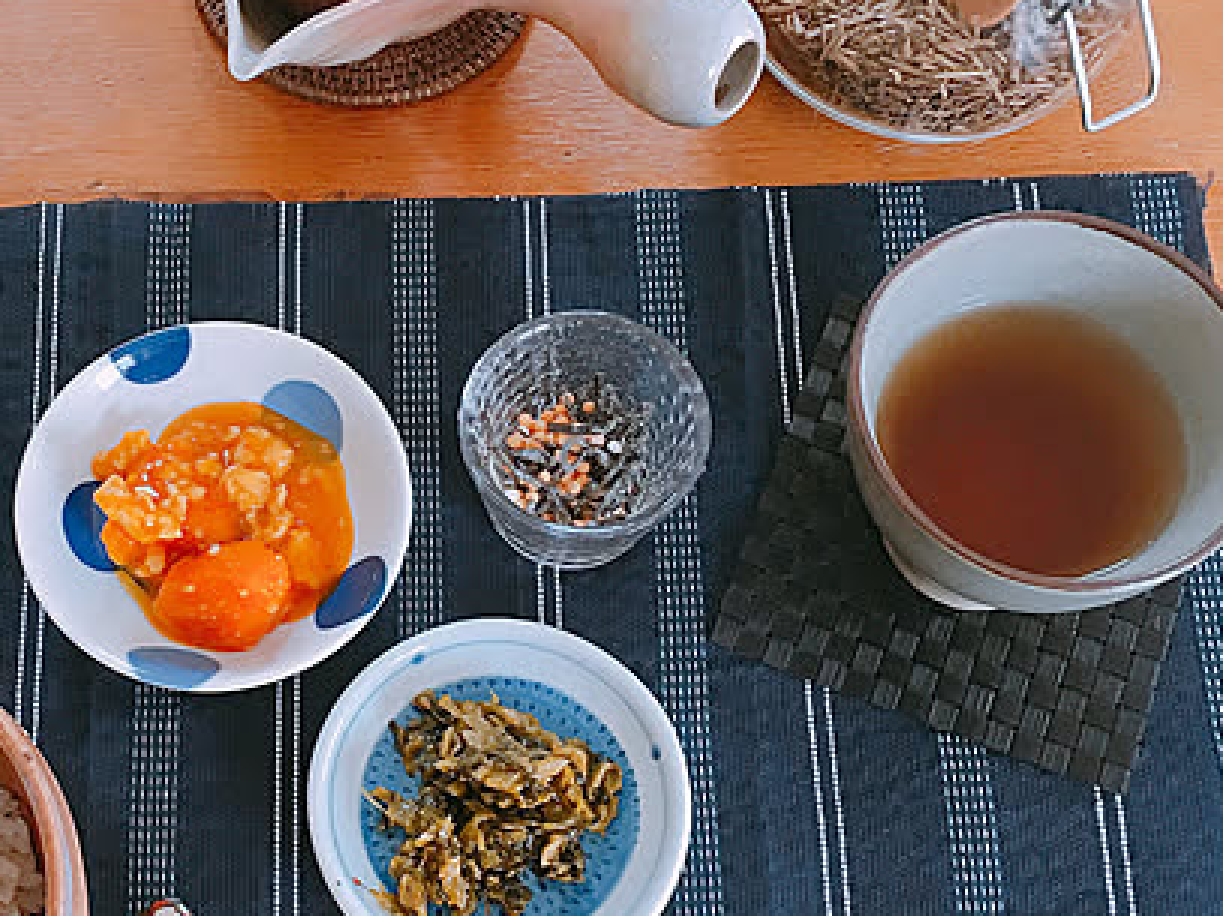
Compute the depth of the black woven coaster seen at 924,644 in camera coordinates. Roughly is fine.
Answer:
~63 cm
